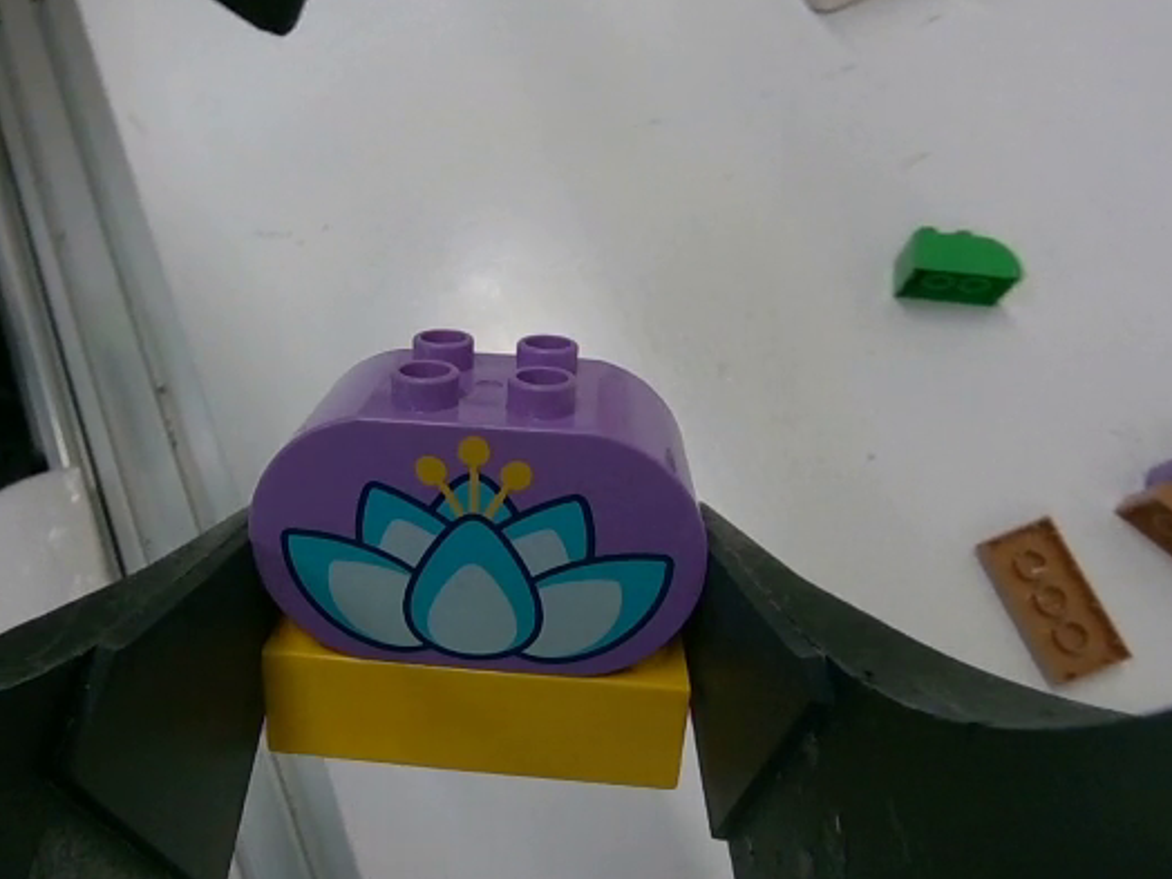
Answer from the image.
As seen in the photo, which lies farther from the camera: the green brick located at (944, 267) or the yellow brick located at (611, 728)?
The green brick

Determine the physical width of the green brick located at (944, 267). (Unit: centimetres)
Approximately 3.4 centimetres

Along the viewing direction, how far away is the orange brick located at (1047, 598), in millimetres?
Approximately 368 millimetres

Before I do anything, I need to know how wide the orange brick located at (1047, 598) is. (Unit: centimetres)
Approximately 3.6 centimetres

